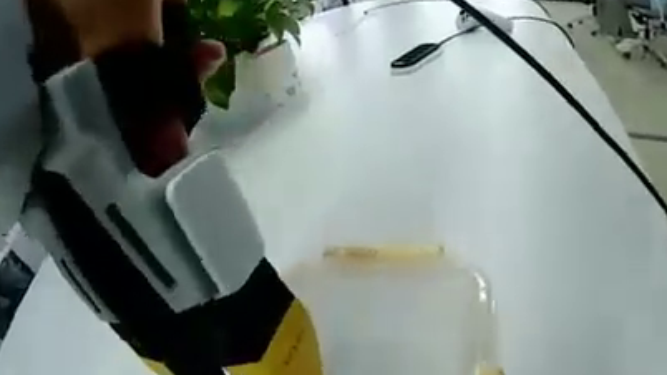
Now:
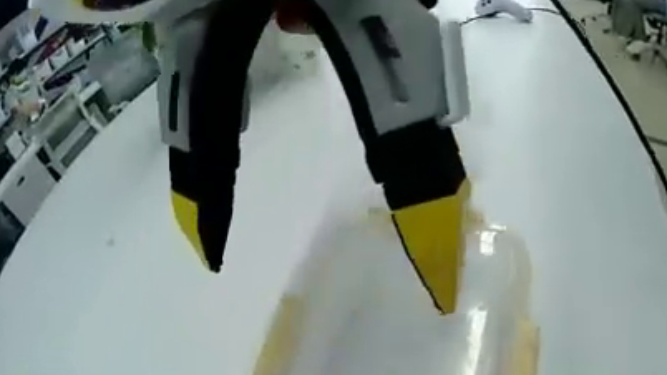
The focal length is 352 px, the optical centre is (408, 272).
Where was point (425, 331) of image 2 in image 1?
[396, 373]
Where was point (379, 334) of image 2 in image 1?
out of view
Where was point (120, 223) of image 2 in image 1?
hidden
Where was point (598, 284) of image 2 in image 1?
[583, 307]
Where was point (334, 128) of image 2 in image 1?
[310, 166]
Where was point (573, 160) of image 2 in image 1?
[553, 173]
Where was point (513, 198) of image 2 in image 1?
[489, 222]
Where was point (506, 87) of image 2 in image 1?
[483, 103]
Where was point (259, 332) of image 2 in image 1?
out of view
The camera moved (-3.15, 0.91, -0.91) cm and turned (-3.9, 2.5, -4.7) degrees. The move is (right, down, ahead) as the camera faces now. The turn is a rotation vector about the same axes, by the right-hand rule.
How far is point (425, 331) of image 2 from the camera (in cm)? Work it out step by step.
Same point in image 1: (396, 373)
Lens distortion: small
With the camera's turn undone = (396, 373) rotated by (3.9, -2.5, 4.7) degrees = (374, 346)
Shift in x = 374 - 425 = -51 px
Pixels from centre = 374 - 408 = -34 px
Depth = (focal length * move right - pixels from centre * move ahead) / shift = (352 * (-3.15) - (-34) * (-0.91)) / (-51) = (-1108.8 - 30.94) / (-51) = -1139.74 / (-51) = 22.3 cm
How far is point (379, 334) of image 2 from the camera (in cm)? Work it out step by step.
Same point in image 1: out of view, so can't triangulate
Depth: about 22.4 cm
